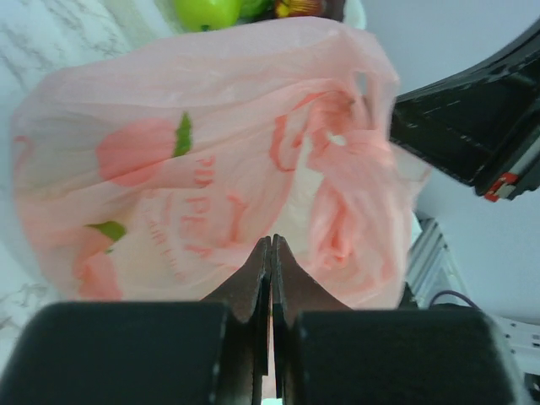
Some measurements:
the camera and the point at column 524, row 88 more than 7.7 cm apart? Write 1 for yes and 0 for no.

1

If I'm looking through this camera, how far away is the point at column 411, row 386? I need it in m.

Approx. 0.029 m

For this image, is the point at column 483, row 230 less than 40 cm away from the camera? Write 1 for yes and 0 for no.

0

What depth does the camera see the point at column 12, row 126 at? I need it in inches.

Approx. 10.8 in

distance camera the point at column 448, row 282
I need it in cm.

Approx. 74.1 cm

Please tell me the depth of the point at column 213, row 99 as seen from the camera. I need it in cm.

Approx. 21.6 cm

